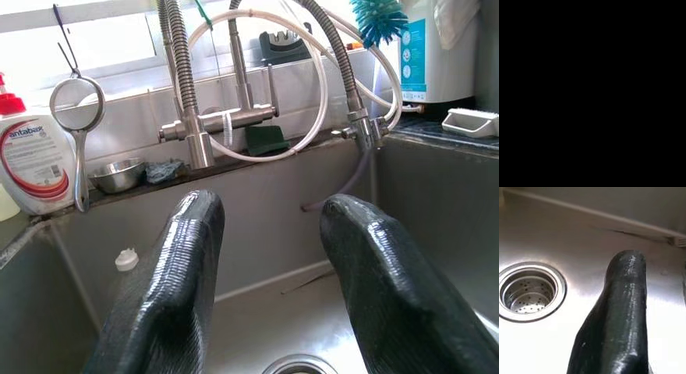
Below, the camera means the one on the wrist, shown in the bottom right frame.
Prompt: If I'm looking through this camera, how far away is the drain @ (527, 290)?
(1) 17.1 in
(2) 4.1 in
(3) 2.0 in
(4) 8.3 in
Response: 1

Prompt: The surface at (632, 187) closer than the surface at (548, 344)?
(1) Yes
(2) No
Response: 2

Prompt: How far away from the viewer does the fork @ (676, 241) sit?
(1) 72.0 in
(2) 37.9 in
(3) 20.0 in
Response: 3

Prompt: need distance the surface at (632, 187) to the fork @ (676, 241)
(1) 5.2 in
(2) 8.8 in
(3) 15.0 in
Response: 1

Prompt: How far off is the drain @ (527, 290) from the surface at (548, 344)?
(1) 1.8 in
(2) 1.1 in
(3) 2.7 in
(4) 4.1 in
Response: 4

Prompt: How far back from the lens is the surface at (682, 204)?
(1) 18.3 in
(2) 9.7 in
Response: 1

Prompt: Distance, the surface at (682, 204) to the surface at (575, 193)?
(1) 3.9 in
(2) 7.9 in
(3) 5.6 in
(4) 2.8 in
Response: 2

